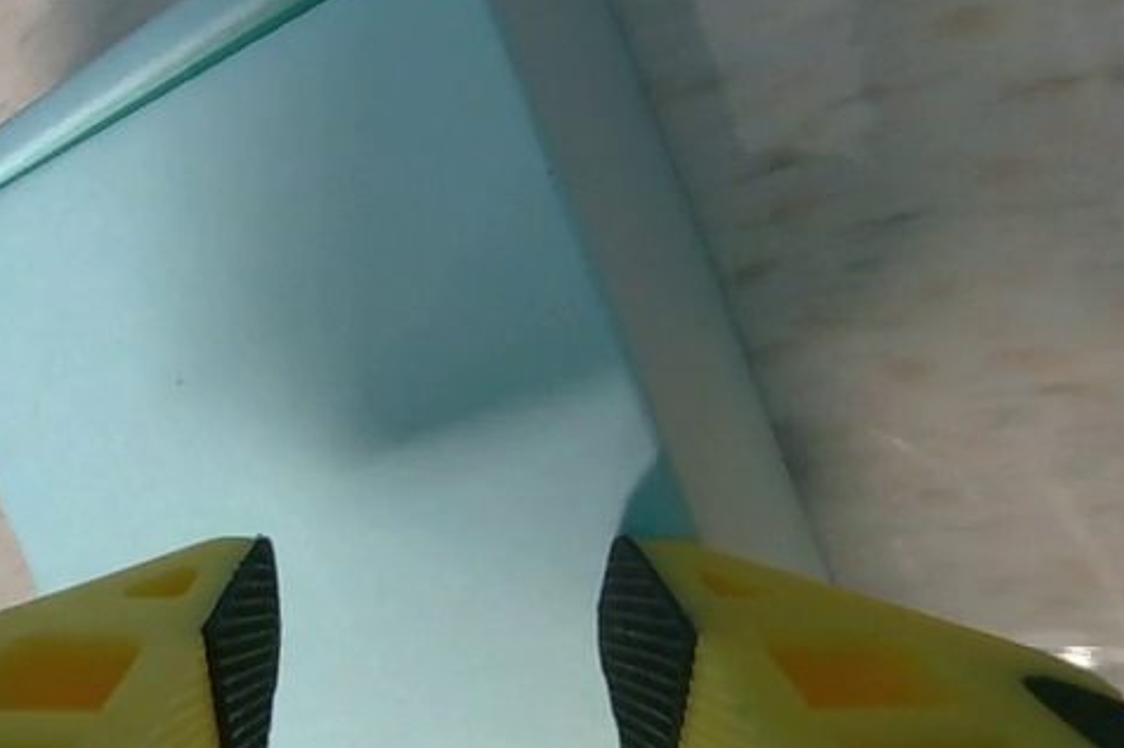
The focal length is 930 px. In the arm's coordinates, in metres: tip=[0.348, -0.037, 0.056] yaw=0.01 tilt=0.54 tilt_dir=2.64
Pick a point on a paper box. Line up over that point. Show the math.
Paper box: at (360, 374)
Where the gripper would land: (487, 539)
Error right in the image ≈ -0.016 m
Error up in the image ≈ 0.017 m
Image right, in the arm's axes = (cos(yaw), sin(yaw)) = (cos(0.01), sin(0.01)) = (1.000, 0.010)
Image up, in the arm's axes = (-sin(yaw), cos(yaw)) = (-0.010, 1.000)
Move = error right · image right + error up · image up = -0.016 · (1.000, 0.010) + 0.017 · (-0.010, 1.000) = (-0.016, 0.017) m
New position = tip + move = (0.348, -0.037) + (-0.016, 0.017) = (0.332, -0.020) m
Length of the move = √((-0.016)² + 0.017²) = 0.023 m
Lined up already (within 0.02 m)? 0.023 ≥ 0.02, so no
